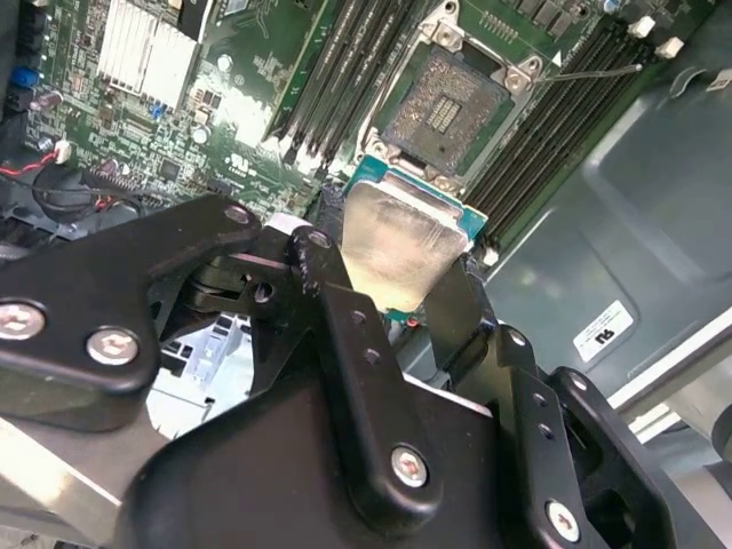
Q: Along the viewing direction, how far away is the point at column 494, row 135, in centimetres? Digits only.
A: 26.8
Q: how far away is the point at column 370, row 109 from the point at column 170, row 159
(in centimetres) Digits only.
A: 12.8
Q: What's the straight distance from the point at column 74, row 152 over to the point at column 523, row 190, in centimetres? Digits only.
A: 28.4
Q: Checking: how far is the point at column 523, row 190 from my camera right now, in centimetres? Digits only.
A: 29.0
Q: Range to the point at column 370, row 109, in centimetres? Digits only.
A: 26.1
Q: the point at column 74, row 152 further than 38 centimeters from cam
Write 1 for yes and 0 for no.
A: 0
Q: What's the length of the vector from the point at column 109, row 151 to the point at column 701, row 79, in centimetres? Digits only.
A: 33.3
